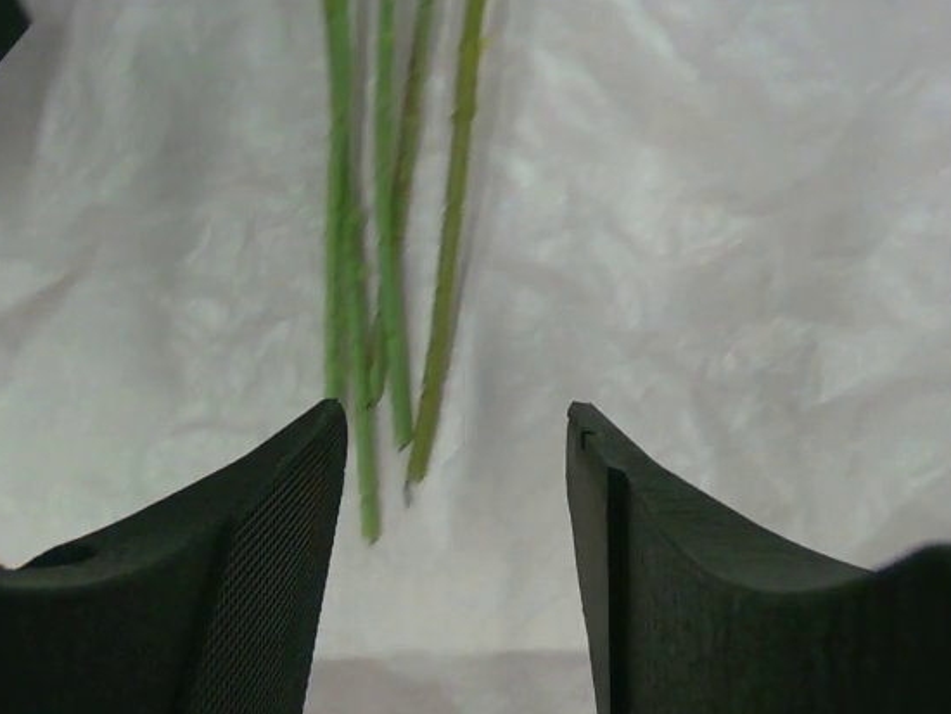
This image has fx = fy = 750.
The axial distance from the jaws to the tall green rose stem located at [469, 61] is 138 millimetres.
